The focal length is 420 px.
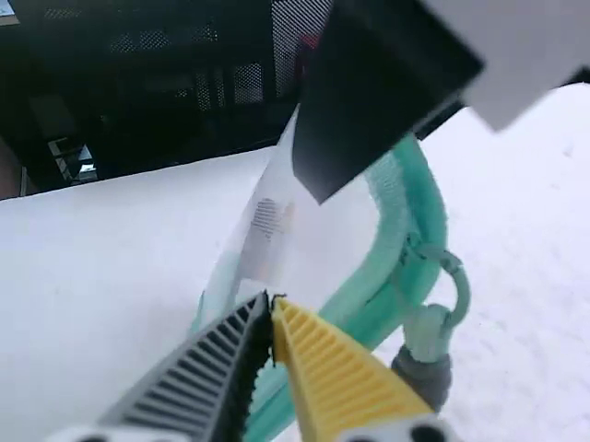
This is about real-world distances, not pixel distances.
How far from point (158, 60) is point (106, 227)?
24.8 cm

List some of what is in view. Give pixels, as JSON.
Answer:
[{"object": "grey bead", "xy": [421, 373]}, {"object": "pouch", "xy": [406, 231]}]

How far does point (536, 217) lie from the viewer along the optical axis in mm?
378

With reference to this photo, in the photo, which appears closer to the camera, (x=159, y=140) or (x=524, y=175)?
(x=524, y=175)

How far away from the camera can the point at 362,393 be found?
9.0 cm

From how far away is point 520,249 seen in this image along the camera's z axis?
351 millimetres

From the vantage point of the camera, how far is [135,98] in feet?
1.88

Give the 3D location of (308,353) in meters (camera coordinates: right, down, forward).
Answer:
(0.003, 0.033, 0.105)

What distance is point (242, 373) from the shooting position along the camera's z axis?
98mm

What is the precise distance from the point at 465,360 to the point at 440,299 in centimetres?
5.6

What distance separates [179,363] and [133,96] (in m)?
0.56

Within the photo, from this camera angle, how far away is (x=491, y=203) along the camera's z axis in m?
0.40

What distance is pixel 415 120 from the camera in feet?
0.24

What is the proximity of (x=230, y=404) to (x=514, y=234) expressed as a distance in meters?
0.35

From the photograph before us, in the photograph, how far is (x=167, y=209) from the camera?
1.410 feet

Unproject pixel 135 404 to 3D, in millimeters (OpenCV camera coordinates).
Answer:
(-31, 35, 81)

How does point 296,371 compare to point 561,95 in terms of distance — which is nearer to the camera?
point 296,371

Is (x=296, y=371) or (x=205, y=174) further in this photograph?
(x=205, y=174)
